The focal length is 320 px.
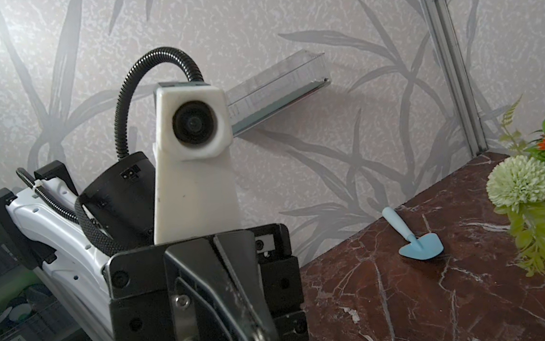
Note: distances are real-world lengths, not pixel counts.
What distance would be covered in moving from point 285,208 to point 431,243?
34.1 cm

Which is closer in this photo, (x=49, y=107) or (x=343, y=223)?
(x=49, y=107)

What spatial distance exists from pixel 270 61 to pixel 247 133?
155mm

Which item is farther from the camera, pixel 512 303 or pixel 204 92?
pixel 512 303

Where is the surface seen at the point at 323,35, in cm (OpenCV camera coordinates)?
(11.3, -27.7, 75.2)

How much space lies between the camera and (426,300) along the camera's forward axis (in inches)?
19.26

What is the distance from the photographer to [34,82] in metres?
0.669

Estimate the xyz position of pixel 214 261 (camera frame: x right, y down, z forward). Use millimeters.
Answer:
(-26, 39, 142)

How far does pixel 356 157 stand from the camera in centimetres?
81.2

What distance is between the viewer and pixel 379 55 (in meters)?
0.780

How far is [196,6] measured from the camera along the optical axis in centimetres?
69.9

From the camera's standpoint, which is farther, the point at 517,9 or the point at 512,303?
the point at 517,9

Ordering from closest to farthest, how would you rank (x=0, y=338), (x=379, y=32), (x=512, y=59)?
(x=512, y=59), (x=379, y=32), (x=0, y=338)

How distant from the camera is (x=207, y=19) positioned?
706mm

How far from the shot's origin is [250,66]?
2.414 feet

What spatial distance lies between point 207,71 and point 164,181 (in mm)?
594

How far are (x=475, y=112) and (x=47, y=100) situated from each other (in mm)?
966

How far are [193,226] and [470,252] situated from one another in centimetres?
52.0

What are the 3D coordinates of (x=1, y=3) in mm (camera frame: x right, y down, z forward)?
(-512, -293, 640)

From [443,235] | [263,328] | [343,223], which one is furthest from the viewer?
[343,223]

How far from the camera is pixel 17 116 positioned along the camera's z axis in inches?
26.49

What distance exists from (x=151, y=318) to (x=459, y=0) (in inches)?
32.57

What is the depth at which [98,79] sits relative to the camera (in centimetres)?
68.9
